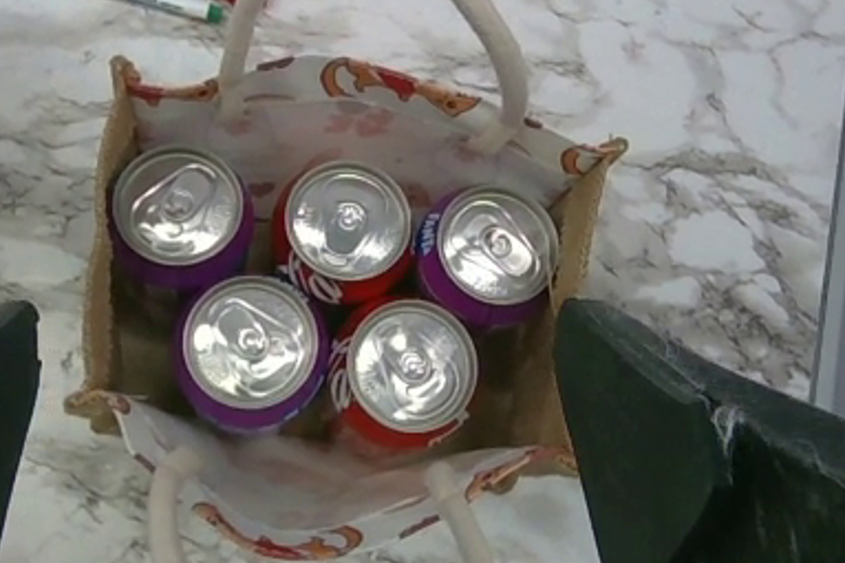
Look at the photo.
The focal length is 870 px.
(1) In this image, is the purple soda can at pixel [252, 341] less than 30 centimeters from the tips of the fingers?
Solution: yes
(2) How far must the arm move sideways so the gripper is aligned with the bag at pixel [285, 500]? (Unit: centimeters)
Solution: Best guess: 1.5 centimeters to the left.
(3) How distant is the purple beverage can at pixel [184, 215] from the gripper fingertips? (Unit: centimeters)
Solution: I'd put it at 22.2 centimeters.
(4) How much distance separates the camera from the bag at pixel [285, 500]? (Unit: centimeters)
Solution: The bag at pixel [285, 500] sits about 37.6 centimeters away.
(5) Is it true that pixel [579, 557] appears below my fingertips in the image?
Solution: Yes.
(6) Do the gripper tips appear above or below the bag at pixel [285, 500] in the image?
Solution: The gripper tips appear above the bag at pixel [285, 500] in the image.
